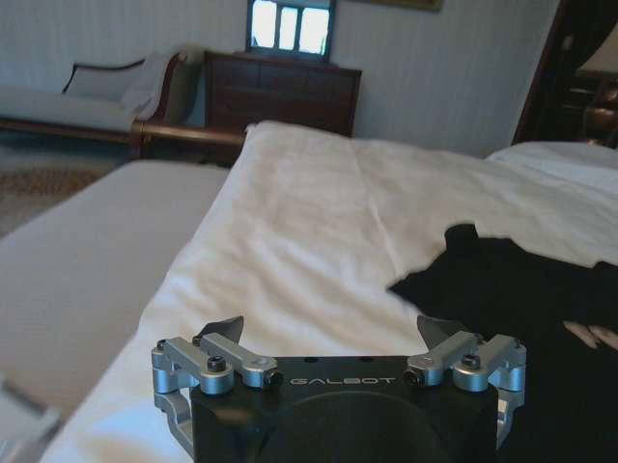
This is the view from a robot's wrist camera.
[request] Please report the distance between the lens and the spot at pixel <279, 115>.
(A) 2.00 metres
(B) 2.91 metres
(C) 4.23 metres
(D) 1.37 metres
[reply] (B)
[request] How far off is the spot at pixel <584, 249> from whoever took this picture?
(A) 0.71 metres
(B) 0.47 metres
(C) 0.31 metres
[reply] (A)
[request] Who's farther from the camera here, the spot at pixel <579, 165> or the spot at pixel <40, 178>?
(A) the spot at pixel <40, 178>
(B) the spot at pixel <579, 165>
[reply] (A)
[request] What is the true 3D distance from the spot at pixel <212, 89> to the spot at pixel <279, 115>?
(A) 0.52 metres
(B) 0.29 metres
[reply] (A)
[request] How far from the camera would you say the spot at pixel <212, 89> is?
(A) 4.90 metres
(B) 2.82 metres
[reply] (B)
